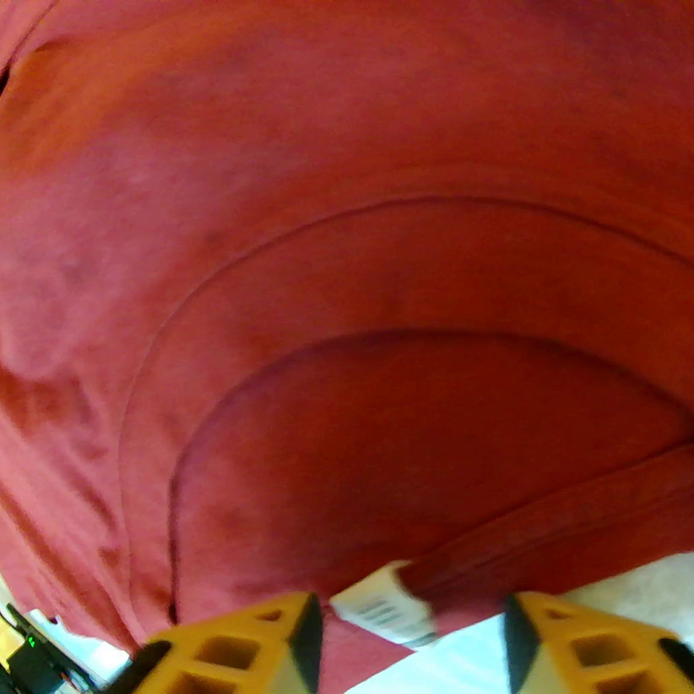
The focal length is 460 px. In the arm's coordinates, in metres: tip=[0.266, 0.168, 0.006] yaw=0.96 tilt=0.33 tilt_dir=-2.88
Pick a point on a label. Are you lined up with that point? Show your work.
Label: pixel (385, 603)
Spot straight below the gripper: (415, 588)
Error right in the image ~ -0.007 m
Error up in the image ~ -0.006 m
Image right, in the arm's axes = (cos(yaw), sin(yaw)) = (cos(0.96), sin(0.96)) = (0.574, 0.819)
Image up, in the arm's axes = (-sin(yaw), cos(yaw)) = (-0.819, 0.574)
Move = error right * image right + error up * image up = -0.007 * (0.574, 0.819) + (-0.006) * (-0.819, 0.574) = (0.001, -0.009) m
New position = tip + move = (0.266, 0.168) + (0.001, -0.009) = (0.267, 0.159) m
Distance to move = sqrt(0.001**2 + (-0.009)**2) = 0.009 m
Lined up (within 0.02 m)? 0.009 < 0.02, so yes
